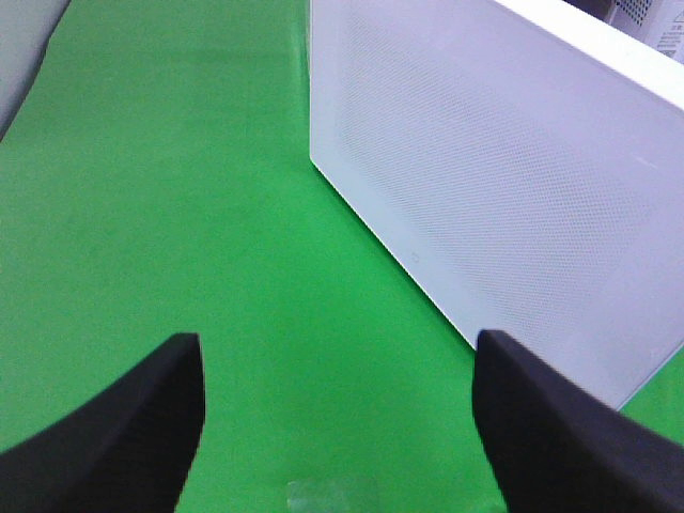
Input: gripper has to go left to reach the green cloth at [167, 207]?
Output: yes
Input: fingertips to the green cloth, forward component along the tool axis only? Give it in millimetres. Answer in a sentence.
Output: For the fingertips to be even with the green cloth, the arm must advance 384 mm.
